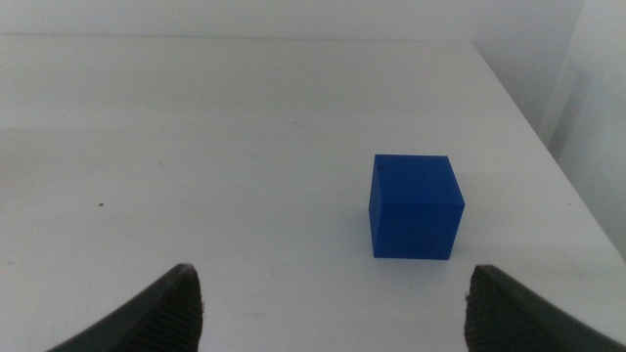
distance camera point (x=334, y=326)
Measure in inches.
Approx. 10.4 inches.
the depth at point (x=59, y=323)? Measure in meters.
Approx. 0.261 meters.
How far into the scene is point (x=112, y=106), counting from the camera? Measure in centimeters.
Approx. 45.3 centimeters.
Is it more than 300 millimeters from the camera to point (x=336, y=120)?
Yes.
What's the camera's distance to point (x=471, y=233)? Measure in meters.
Approx. 0.327 meters.
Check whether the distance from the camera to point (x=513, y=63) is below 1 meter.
Yes.
